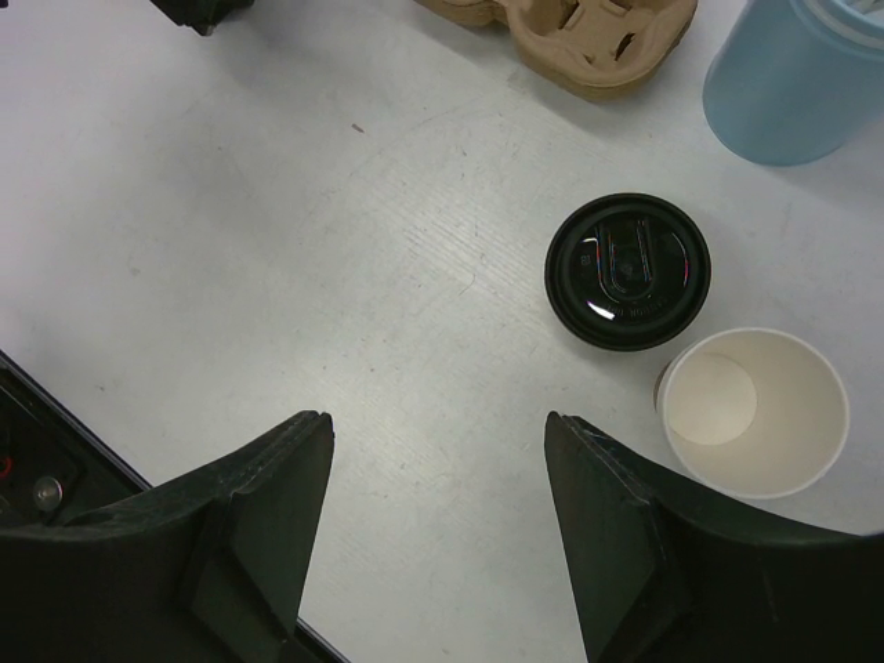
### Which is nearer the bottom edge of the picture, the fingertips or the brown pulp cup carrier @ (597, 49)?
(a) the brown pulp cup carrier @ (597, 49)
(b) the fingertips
(b) the fingertips

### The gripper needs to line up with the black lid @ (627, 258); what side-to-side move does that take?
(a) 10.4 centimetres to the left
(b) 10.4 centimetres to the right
(b) 10.4 centimetres to the right

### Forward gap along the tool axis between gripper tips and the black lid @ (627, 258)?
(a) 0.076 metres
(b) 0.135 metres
(b) 0.135 metres

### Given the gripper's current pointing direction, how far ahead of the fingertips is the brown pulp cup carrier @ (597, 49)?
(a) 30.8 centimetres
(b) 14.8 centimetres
(a) 30.8 centimetres

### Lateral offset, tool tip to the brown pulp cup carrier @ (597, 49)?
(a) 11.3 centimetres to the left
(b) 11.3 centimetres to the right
(b) 11.3 centimetres to the right

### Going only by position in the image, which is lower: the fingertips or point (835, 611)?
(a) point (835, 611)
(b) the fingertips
(a) point (835, 611)

